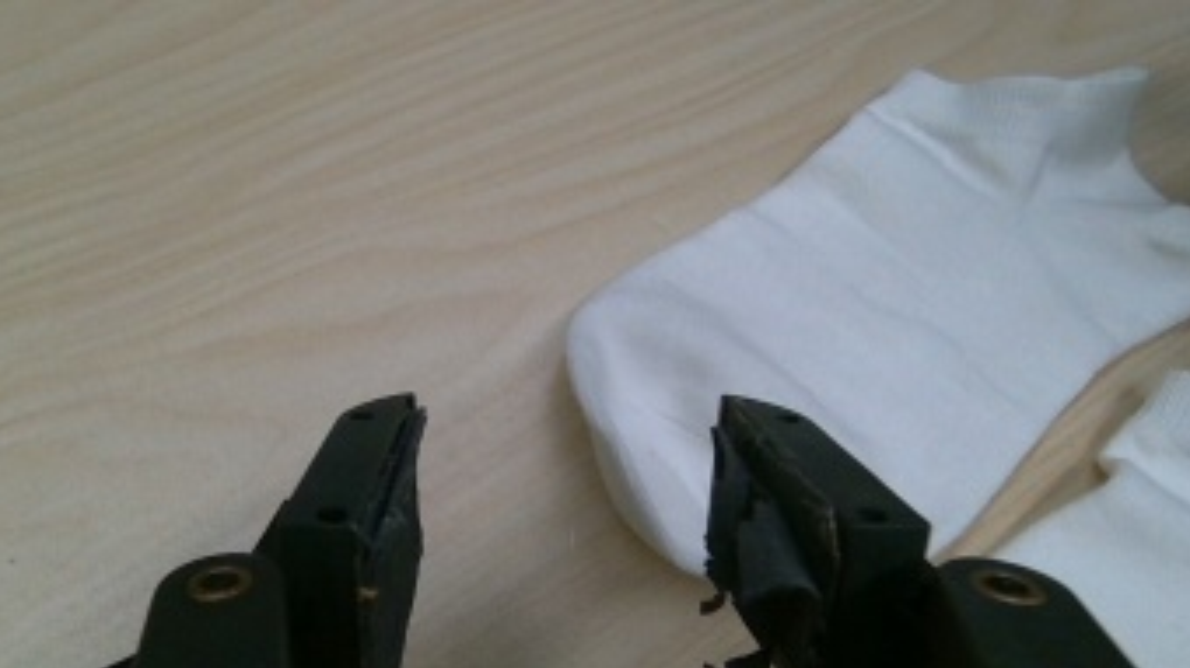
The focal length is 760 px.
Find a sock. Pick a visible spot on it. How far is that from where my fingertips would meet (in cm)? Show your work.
Where the fingertips would meet: at (569, 470), depth ≈ 11.4 cm
Sock: at (918, 292), depth ≈ 17.6 cm
Forward = object depth - fingertip depth = 17.6 - 11.4 = 6.2 cm
Right of the fingertips ≈ 8.7 cm
Down from the fingertips ≈ -3.7 cm
Distance = sqrt(forward^2 + right^2 + down^2) = sqrt(6.2^2 + 8.7^2 + (-3.7)^2) = 11.3 cm
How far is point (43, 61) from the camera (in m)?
0.18
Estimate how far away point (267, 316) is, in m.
0.15
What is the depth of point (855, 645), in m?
0.07
